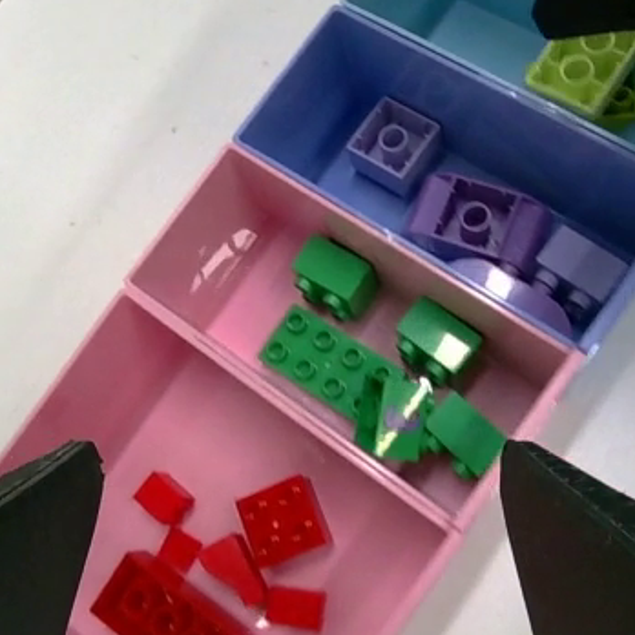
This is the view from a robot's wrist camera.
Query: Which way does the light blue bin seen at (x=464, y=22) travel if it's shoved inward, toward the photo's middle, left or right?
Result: Left.
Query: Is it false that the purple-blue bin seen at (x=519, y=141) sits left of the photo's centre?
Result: Yes.
